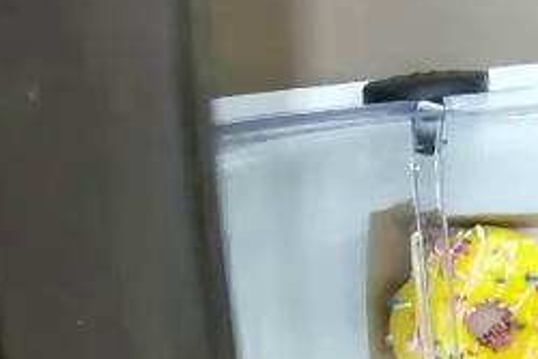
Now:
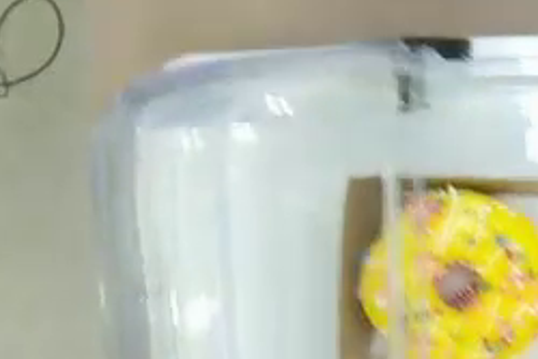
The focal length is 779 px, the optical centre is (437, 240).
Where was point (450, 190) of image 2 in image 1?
[477, 229]
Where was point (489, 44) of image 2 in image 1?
[506, 73]
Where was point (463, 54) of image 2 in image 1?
[480, 86]
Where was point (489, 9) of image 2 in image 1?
[503, 34]
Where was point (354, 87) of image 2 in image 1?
[369, 126]
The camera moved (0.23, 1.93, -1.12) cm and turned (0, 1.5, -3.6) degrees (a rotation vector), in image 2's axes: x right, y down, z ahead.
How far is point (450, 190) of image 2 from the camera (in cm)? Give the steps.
Same point in image 1: (477, 229)
Lens distortion: small
With the camera's turn undone = (477, 229) rotated by (0, -1.5, 3.6) degrees = (457, 231)
Shift in y = 231 − 190 = 41 px
Pixels from centre = 231 − 240 = -9 px
Depth = (focal length × move down − pixels from centre × move ahead) ÷ shift = (779 × 1.93 − (-9) × (-1.12)) ÷ 41 = (1503.47 − 10.08) ÷ 41 = 1493.39 ÷ 41 = 36.4 cm
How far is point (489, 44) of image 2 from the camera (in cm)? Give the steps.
Same point in image 1: (506, 73)
Lens distortion: too large to triangulate
Estimated depth ≈ 35.9 cm
